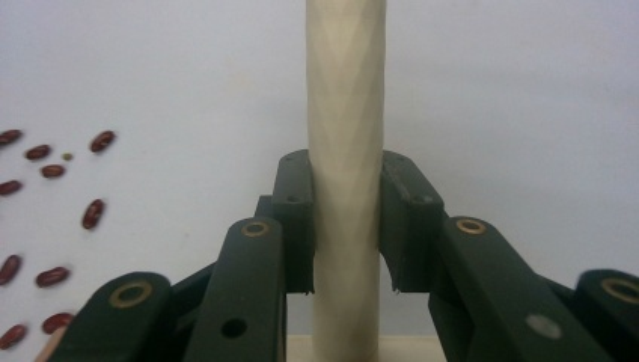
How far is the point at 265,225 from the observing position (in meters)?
0.07

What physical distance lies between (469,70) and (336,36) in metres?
0.13

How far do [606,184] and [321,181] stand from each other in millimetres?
136

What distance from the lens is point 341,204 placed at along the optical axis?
3.39 inches

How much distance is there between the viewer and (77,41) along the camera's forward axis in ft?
0.78

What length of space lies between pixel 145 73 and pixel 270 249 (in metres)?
0.20

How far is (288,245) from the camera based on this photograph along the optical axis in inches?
2.99

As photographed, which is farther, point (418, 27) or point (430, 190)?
point (418, 27)

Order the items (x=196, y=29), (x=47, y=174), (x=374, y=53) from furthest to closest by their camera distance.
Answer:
(x=196, y=29)
(x=47, y=174)
(x=374, y=53)

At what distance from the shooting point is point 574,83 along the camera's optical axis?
0.16 m

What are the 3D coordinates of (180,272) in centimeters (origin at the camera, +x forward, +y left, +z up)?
(15.6, 6.6, -4.4)

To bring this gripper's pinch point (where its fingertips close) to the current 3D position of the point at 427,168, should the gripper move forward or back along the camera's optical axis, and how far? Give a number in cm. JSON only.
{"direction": "forward", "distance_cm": 4.5}

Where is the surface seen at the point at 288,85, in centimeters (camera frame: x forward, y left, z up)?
(19.1, 1.8, 5.6)

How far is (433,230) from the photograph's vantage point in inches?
2.97

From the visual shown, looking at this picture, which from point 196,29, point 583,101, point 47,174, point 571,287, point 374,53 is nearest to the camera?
point 374,53

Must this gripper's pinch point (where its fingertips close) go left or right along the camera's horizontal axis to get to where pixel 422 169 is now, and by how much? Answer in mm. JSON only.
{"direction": "right", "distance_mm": 41}

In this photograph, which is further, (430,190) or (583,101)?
(583,101)

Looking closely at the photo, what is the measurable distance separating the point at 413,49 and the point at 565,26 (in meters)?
0.08

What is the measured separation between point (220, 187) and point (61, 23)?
20.6 cm

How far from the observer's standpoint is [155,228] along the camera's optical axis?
16.7 centimetres

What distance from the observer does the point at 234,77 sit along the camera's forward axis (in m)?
0.20

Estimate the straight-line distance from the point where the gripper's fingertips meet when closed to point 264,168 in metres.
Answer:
0.07

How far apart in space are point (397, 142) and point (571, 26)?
0.389 ft

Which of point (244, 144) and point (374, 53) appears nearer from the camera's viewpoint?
point (374, 53)

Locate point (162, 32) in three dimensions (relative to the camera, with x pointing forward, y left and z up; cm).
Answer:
(22.6, 10.9, 10.3)

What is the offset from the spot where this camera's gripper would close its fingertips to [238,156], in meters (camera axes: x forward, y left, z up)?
(0.064, 0.052, 0.020)

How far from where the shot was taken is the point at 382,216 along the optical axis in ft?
0.30
